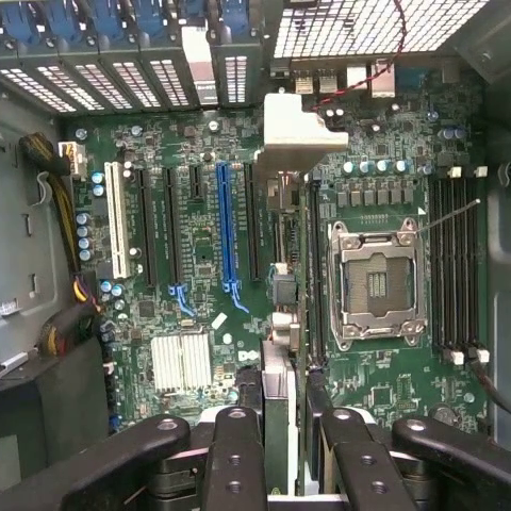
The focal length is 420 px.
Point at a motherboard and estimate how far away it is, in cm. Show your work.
Location: (197, 250)
Edge pixels: (82, 250), (484, 250)
Size in pixels = 484 - 82 = 402 px
Real size: about 31.6 cm
Distance from the camera = focal length * real size / size in pixels = 420 * 31.6 / 402 = 33.0 cm
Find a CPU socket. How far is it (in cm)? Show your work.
Location: (377, 297)
Edge pixels: (374, 233), (379, 338)
Size in pixels = sqrt((379 - 374)^2 + (338 - 233)^2) = 105 px
Real size: about 8.4 cm
Distance from the camera = focal length * real size / size in pixels = 420 * 8.4 / 105 = 33.6 cm
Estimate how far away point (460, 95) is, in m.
0.33
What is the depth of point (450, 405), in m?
0.34
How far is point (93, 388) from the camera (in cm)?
28.6
